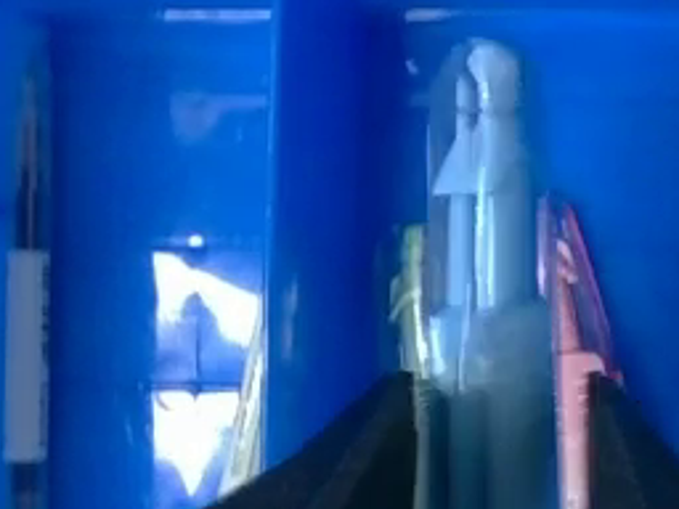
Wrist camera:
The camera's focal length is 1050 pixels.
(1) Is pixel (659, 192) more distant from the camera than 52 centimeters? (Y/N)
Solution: N
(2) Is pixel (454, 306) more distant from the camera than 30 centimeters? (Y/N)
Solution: N
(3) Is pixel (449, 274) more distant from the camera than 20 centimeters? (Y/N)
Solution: N
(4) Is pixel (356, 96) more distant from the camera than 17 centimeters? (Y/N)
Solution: Y
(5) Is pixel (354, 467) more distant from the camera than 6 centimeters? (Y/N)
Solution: Y
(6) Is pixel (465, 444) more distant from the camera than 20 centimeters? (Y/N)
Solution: N
